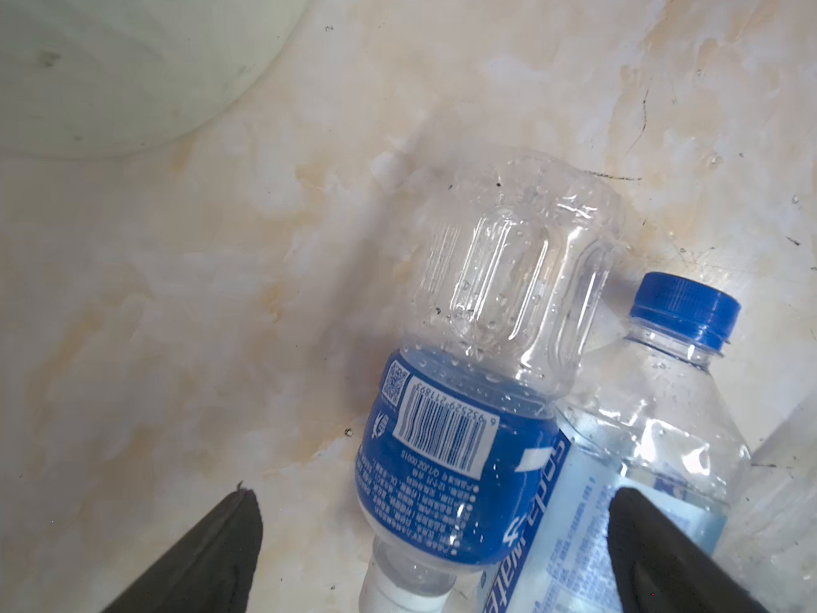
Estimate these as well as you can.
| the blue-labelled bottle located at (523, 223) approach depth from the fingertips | 6 cm |
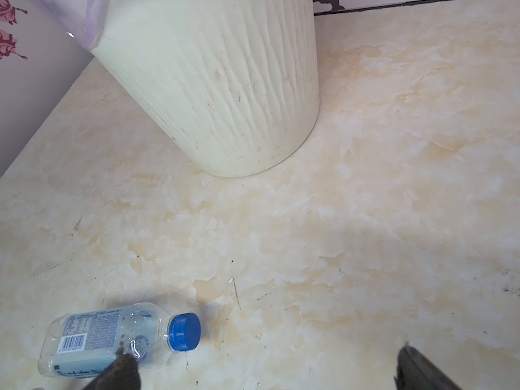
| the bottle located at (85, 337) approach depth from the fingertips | 13 cm |
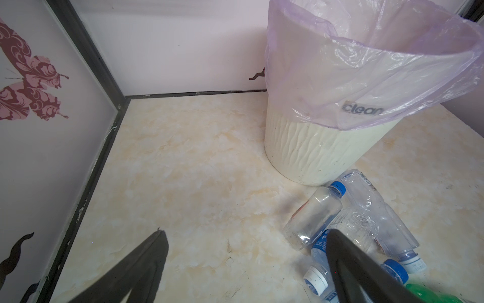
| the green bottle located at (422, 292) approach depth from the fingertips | 8 cm |
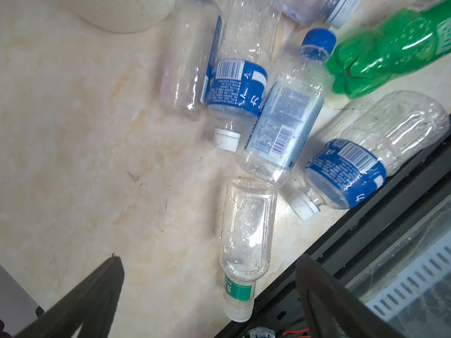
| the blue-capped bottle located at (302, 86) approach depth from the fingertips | 14 cm |
